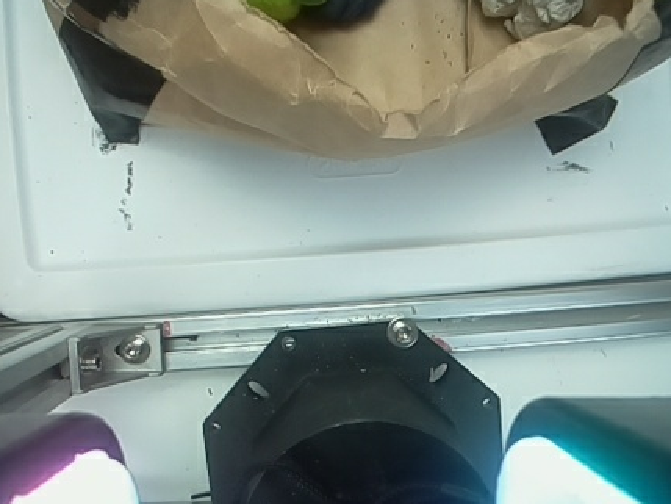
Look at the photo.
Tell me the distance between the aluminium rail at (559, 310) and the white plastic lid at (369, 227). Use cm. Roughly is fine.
10 cm
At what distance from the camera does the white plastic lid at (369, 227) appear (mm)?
264 mm
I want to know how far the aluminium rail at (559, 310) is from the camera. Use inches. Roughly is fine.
10 in
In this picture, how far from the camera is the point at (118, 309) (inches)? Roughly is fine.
10 in
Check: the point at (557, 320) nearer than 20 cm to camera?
no
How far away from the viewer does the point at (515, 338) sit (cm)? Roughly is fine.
26 cm
